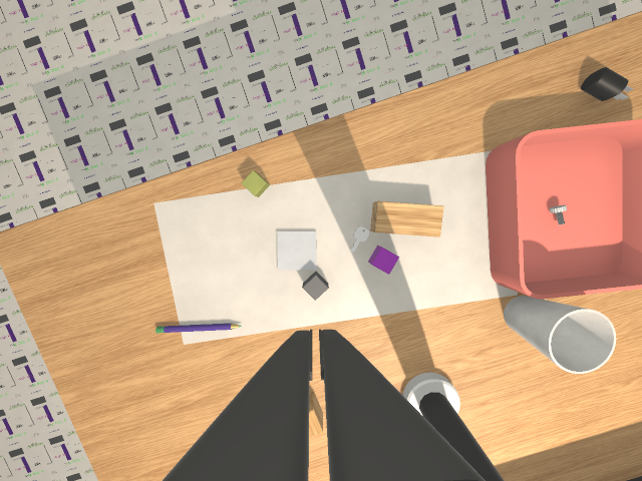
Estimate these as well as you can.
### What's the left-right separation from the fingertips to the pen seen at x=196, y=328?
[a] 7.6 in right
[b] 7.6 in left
b

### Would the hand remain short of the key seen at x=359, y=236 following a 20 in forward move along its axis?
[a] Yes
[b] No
b

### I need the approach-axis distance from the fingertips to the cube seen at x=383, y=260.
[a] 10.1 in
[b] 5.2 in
a

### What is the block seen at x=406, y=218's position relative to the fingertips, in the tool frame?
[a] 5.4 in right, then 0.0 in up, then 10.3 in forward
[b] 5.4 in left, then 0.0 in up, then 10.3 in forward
a

